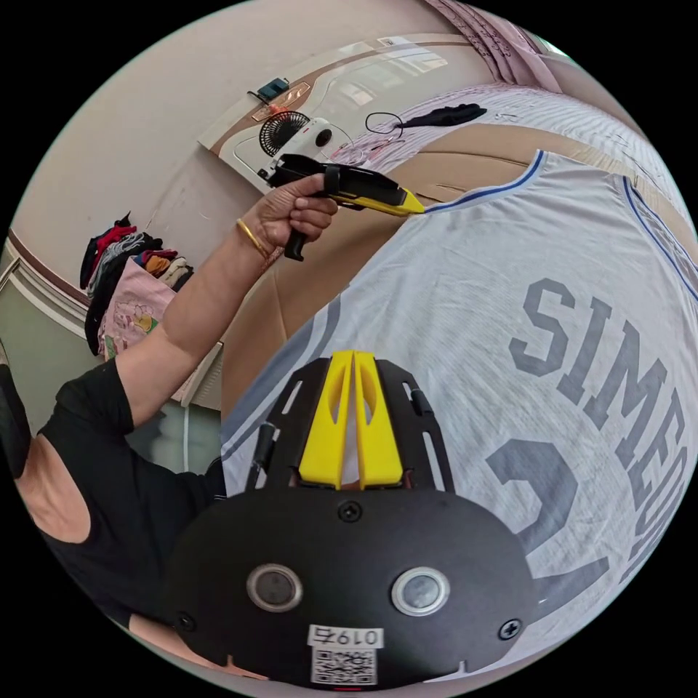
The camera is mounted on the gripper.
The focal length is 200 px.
(1) In this picture, how far from the camera is the spot at x=519, y=254? Roughly is fine.
Solution: ~168 millimetres
(2) So how far away from us is the spot at x=294, y=331 in this picture? Roughly is fine.
Solution: ~377 millimetres
(3) What's the 3D distance the spot at x=462, y=487 to the spot at x=519, y=254? Roughly is fine.
Solution: ~245 millimetres
(4) Which is the more faraway one, the spot at x=486, y=239 or the spot at x=281, y=340?
Solution: the spot at x=281, y=340
(5) Between the spot at x=478, y=227 and the spot at x=462, y=487, which is further from where the shot was taken?
Solution: the spot at x=478, y=227
(6) Please tell me the depth of the spot at x=434, y=496 as seen from the camera. Roughly is fine.
Solution: ~46 millimetres
